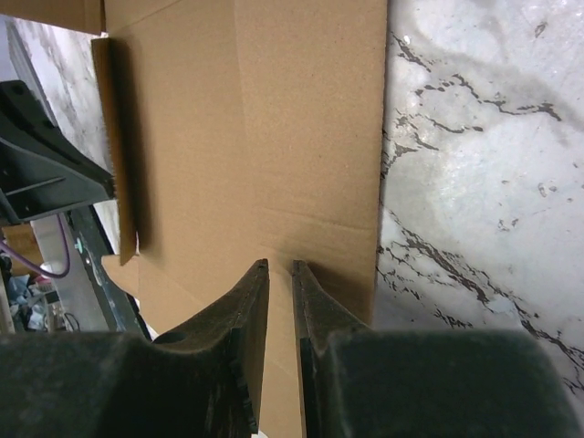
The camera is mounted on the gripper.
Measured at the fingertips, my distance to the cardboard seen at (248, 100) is 0.075 m.
